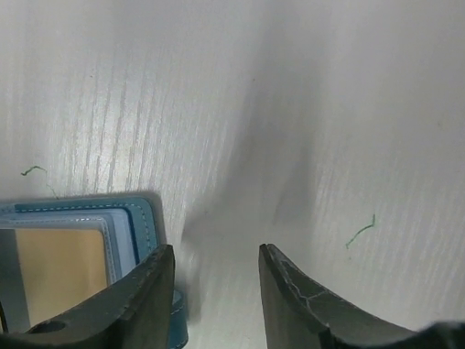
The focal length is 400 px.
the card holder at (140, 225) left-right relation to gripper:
left
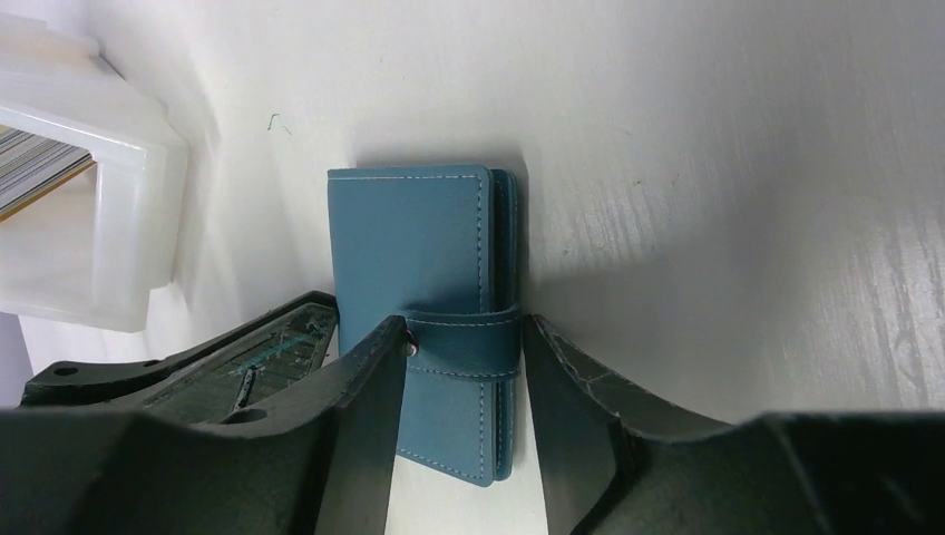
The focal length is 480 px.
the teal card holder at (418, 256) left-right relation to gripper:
left
